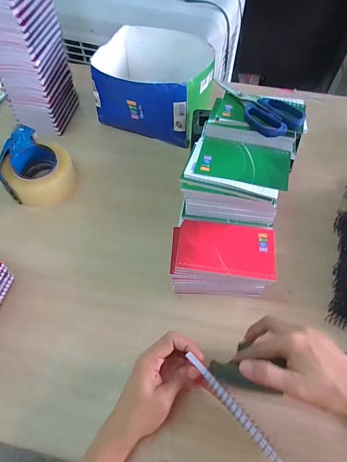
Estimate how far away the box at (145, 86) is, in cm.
63.2
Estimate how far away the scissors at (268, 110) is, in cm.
44.3
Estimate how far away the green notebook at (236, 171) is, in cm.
42.8
